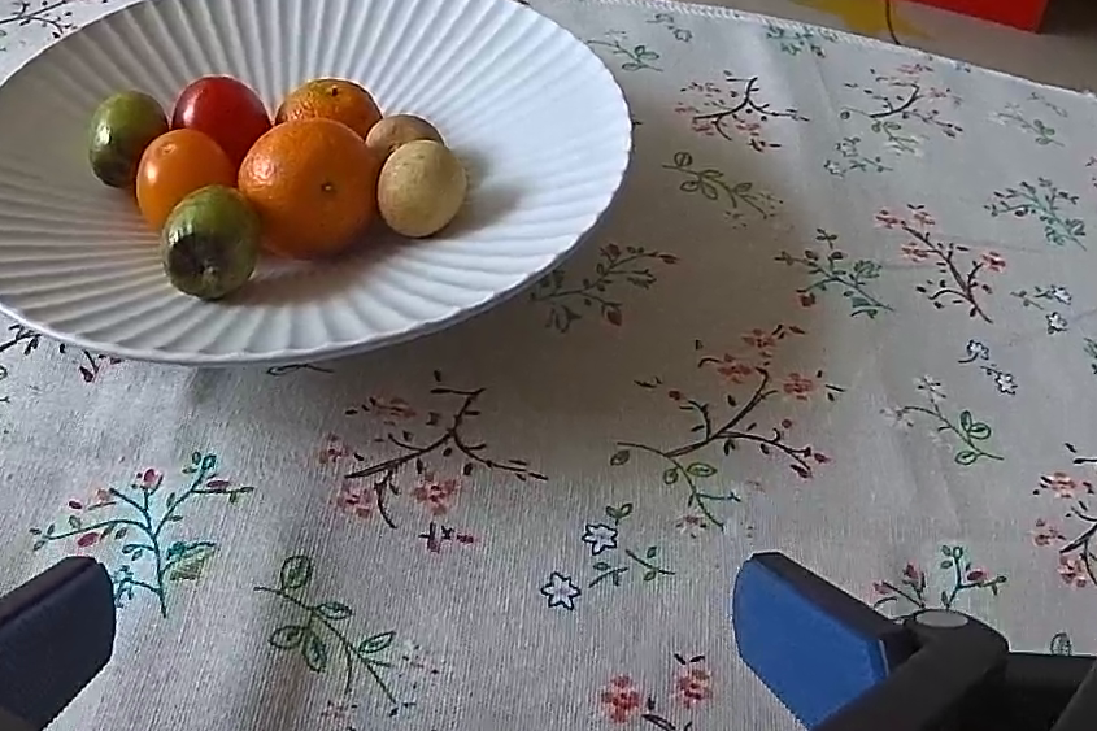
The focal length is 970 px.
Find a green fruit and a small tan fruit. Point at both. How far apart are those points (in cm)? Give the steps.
Green fruit: at (210, 233), depth: about 24.3 cm
Small tan fruit: at (419, 179), depth: about 26.1 cm
Difference in the image plane: about 5.6 cm
Depth difference = 26.1 - 24.3 = 1.8 cm
Straight-line distance = sqrt(difference in the image plane^2 + depth difference^2) = sqrt(5.6^2 + 1.8^2) = 5.9 cm
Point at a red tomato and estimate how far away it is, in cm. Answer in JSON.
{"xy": [218, 109], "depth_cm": 29.0}
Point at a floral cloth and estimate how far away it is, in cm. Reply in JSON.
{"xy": [896, 320], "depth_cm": 28.6}
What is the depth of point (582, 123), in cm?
28.4
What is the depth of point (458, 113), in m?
0.315
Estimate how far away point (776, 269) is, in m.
0.300
